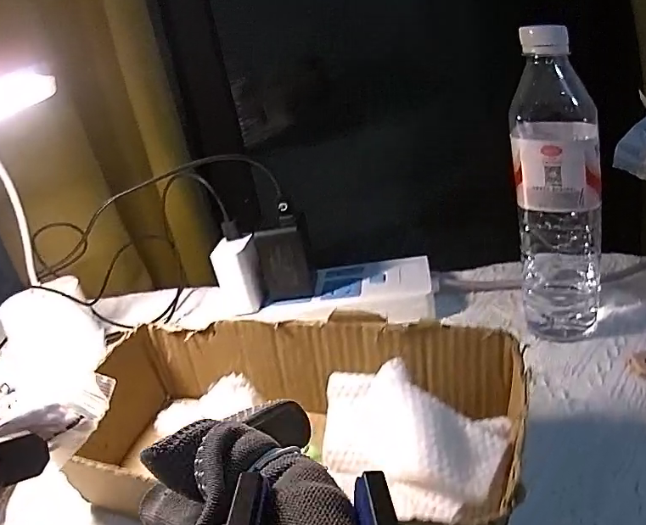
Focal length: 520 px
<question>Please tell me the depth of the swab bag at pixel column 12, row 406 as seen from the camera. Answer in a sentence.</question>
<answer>I'd estimate 0.184 metres.</answer>
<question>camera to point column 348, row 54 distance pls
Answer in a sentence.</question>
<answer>Its depth is about 0.801 metres.</answer>
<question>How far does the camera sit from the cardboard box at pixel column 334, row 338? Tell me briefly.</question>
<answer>Roughly 0.313 metres from the viewpoint.</answer>
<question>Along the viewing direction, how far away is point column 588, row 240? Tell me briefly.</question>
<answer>About 0.325 metres.</answer>
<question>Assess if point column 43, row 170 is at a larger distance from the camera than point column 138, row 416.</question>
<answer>Yep</answer>
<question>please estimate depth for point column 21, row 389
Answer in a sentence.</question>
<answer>That's 0.191 metres.</answer>
